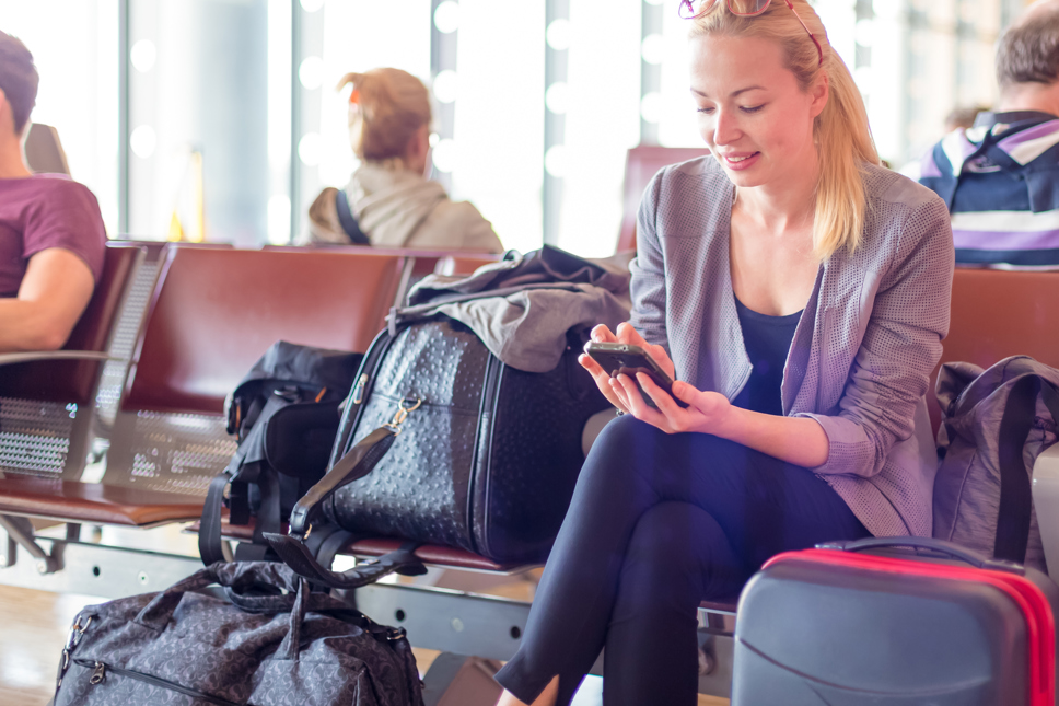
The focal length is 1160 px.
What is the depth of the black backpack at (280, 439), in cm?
204.9
